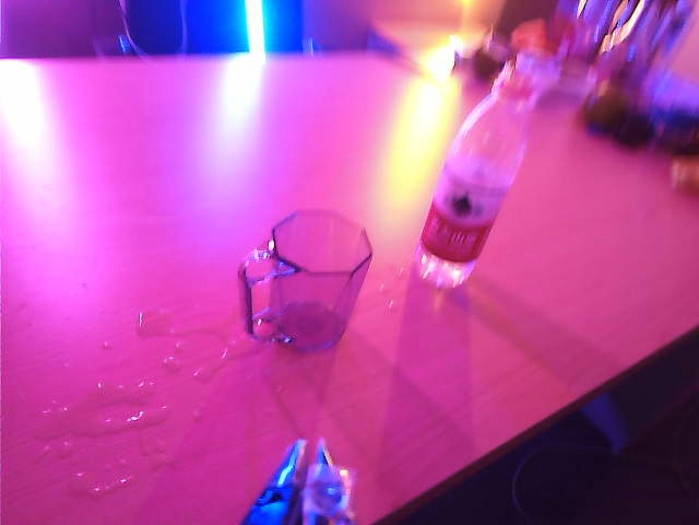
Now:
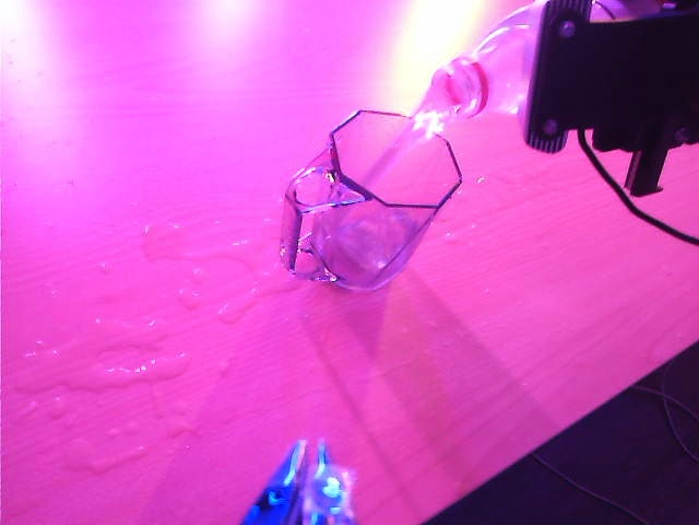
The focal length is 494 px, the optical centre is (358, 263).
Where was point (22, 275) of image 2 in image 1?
[43, 354]
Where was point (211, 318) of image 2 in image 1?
[189, 378]
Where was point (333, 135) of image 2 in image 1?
[275, 229]
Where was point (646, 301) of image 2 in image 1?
[564, 346]
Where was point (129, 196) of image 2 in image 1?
[128, 292]
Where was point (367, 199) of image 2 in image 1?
[298, 271]
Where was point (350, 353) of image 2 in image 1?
[302, 400]
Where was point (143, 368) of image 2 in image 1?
[133, 417]
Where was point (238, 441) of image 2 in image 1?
[207, 470]
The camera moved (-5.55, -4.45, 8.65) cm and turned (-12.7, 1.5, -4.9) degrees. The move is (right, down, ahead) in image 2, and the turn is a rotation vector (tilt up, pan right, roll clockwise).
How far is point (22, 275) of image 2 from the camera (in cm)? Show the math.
Match in image 1: (43, 354)
Lens distortion: small
Without the rotation = (43, 354) rotated by (12.7, -1.5, 4.9) degrees = (26, 216)
Parallax in y = 216 - 275 = -59 px
Pixels from centre = 216 - 263 = -47 px
Depth = (focal length * move down - pixels from centre * move ahead) / parallax = (494 * (-4.45) - (-47) * 8.65) / (-59) = (-2198.3 - (-406.55)) / (-59) = -1791.75 / (-59) = 30.4 cm
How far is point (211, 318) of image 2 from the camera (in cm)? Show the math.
Match in image 1: (189, 378)
Lens distortion: small
Without the rotation = (189, 378) rotated by (12.7, -1.5, 4.9) degrees = (174, 252)
Parallax in y = 252 - 318 = -66 px
Pixels from centre = 252 - 263 = -11 px
Depth = (focal length * move down - pixels from centre * move ahead) / parallax = (494 * (-4.45) - (-11) * 8.65) / (-66) = (-2198.3 - (-95.15)) / (-66) = -2103.15 / (-66) = 31.9 cm
